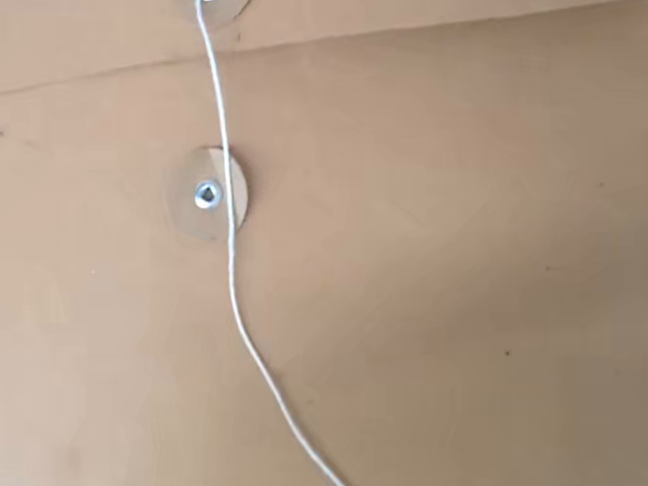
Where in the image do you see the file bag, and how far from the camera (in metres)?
(256, 448), 0.151 metres

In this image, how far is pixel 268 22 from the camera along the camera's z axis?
0.623 feet

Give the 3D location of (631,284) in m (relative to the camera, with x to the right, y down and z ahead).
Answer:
(0.063, 0.010, 0.156)

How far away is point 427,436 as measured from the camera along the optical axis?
0.488 feet

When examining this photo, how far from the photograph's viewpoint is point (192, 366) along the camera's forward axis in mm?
160

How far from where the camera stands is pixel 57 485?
151mm

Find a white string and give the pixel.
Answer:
(311, 453)

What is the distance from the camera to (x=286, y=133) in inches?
7.08

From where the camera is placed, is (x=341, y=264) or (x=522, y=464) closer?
(x=522, y=464)

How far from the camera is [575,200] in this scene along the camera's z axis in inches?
6.49

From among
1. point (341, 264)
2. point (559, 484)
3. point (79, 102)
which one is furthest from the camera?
point (79, 102)

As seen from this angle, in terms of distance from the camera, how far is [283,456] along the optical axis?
0.493 feet

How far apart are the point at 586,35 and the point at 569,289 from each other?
59 millimetres

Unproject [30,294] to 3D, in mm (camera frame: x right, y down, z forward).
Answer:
(-83, 13, 171)

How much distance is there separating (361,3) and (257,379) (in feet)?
0.318

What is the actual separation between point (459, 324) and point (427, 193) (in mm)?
31

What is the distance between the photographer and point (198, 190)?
0.176 meters

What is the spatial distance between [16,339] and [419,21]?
5.21 inches
